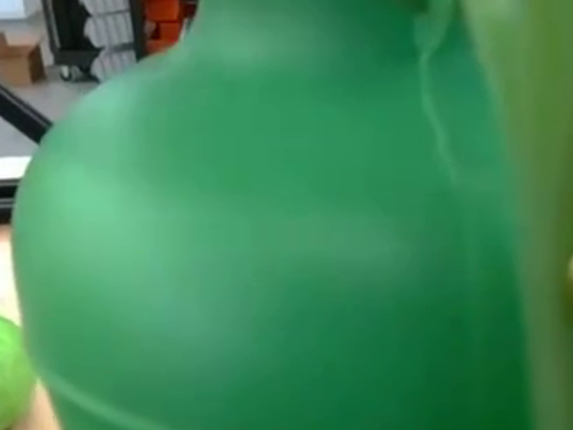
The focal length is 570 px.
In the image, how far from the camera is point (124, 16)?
255.5 centimetres

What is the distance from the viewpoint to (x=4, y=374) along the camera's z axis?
29.8cm

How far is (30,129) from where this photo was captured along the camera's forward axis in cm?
53.0

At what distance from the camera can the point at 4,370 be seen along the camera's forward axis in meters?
0.30

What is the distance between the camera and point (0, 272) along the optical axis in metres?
0.48
